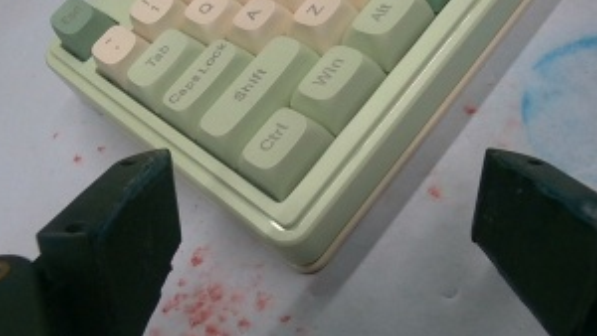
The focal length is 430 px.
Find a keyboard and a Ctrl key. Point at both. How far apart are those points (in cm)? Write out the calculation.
Keyboard: at (281, 70), depth ~ 12.0 cm
Ctrl key: at (291, 140), depth ~ 11.0 cm
Gap in the image plane ~ 2.1 cm
Depth gap = 12.0 - 11.0 = 1.0 cm
Distance = sqrt(gap in the image plane**2 + depth gap**2) = sqrt(2.1**2 + 1.0**2) = 2.3 cm
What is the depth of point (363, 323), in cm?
11.4
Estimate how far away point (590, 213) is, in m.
0.07
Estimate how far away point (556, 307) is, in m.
0.08
